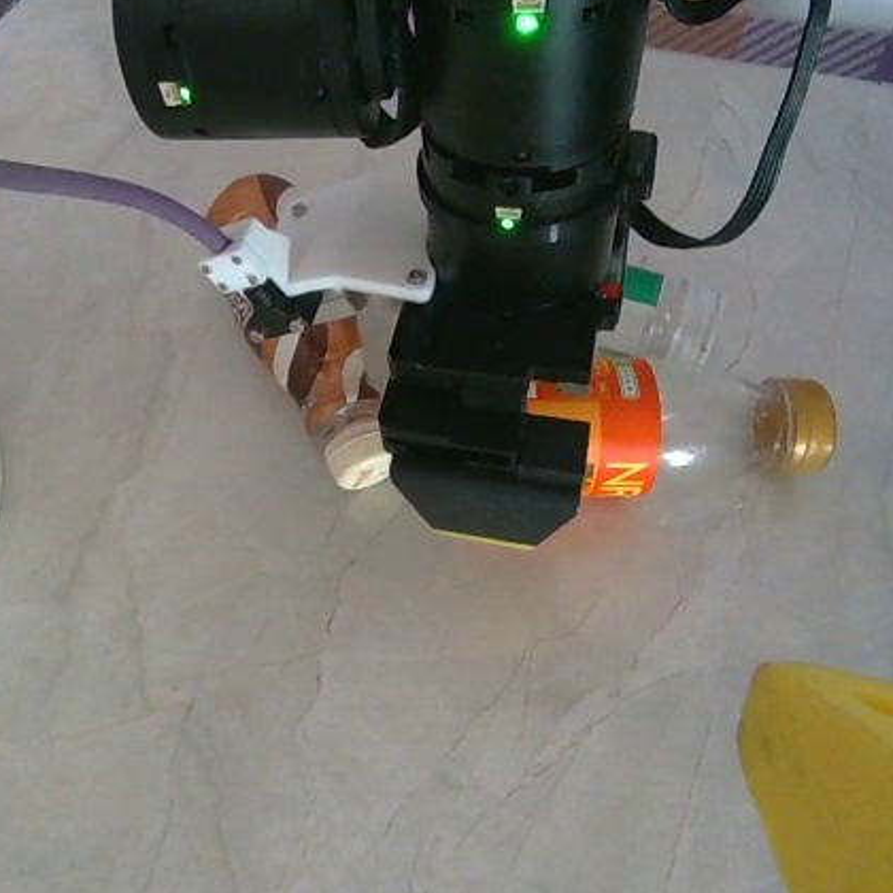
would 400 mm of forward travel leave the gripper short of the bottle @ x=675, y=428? nope
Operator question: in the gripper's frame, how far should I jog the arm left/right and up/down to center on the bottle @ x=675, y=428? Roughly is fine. Move the gripper 140 mm to the right and 93 mm down.
